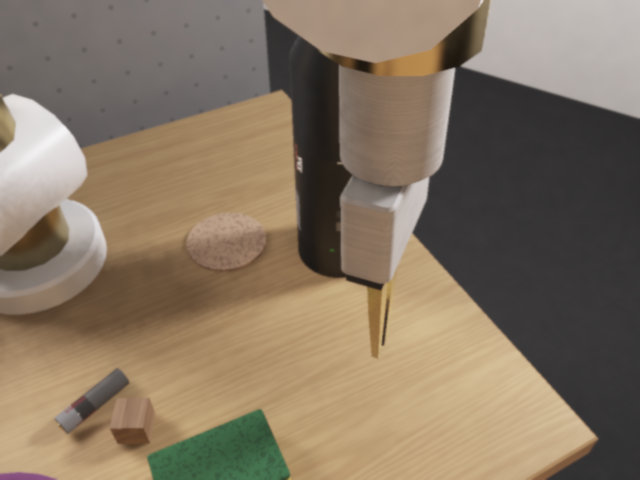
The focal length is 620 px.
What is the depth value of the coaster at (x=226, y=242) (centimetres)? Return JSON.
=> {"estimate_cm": 68.0}
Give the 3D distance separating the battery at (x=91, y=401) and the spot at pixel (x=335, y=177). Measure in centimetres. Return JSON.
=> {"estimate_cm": 28.8}
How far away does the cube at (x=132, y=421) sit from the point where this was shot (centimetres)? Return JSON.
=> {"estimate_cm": 50.5}
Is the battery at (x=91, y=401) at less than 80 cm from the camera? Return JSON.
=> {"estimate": true}
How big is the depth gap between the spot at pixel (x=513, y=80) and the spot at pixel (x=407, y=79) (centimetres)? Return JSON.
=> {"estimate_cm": 218.5}
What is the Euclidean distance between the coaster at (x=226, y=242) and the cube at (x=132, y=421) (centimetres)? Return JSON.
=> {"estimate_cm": 23.4}
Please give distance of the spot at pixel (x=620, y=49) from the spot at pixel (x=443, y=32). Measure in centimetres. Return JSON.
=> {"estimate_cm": 227.9}
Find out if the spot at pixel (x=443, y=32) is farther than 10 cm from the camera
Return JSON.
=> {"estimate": true}
